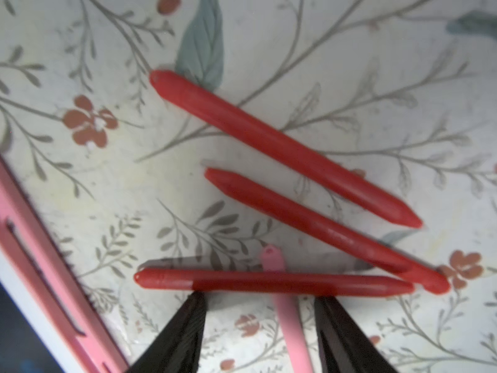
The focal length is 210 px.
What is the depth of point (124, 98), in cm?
7.6
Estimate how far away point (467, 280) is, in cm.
9.3
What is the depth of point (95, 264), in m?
0.092
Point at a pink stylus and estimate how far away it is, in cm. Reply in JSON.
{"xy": [286, 322], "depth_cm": 9.8}
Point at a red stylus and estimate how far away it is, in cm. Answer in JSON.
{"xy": [275, 283], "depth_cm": 9.0}
